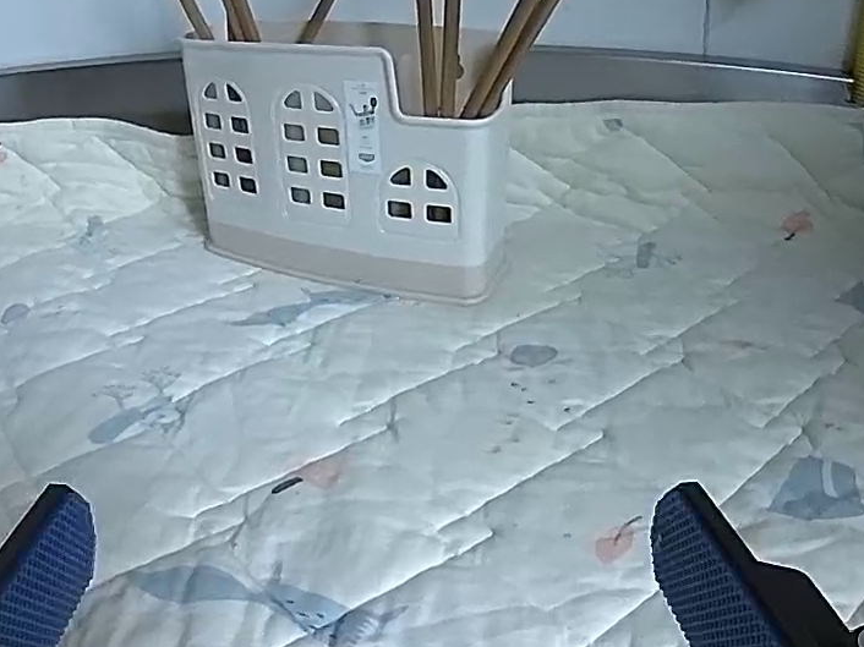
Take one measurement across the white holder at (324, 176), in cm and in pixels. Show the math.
Real size ≈ 15.6 cm
Opposite edges: (335, 281), (349, 23)
Size in pixels = sqrt((349 - 335)^2 + (281 - 23)^2) = 258 px
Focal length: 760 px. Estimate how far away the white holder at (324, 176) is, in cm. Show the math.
Distance from the camera = focal length * real size / size in pixels = 760 * 15.6 / 258 = 46.0 cm
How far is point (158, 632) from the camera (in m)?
0.238
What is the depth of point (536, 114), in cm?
48.4
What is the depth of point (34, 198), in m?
0.567
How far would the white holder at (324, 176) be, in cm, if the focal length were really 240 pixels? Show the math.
Distance from the camera = focal length * real size / size in pixels = 240 * 15.6 / 258 = 14.5 cm
